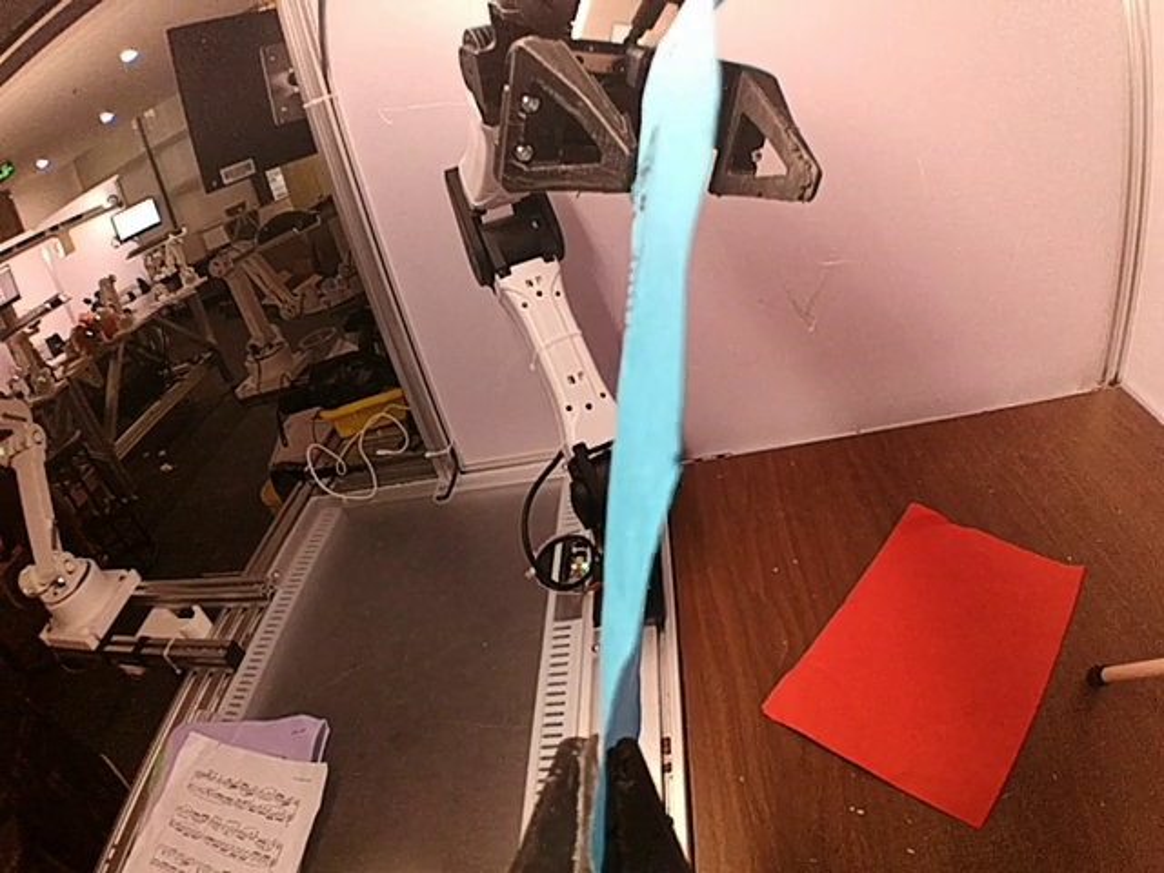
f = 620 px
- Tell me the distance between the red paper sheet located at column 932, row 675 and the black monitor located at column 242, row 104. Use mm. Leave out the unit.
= 973
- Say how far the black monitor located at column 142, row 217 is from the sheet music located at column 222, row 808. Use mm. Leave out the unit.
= 4270
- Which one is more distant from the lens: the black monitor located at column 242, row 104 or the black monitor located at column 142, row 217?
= black monitor located at column 142, row 217
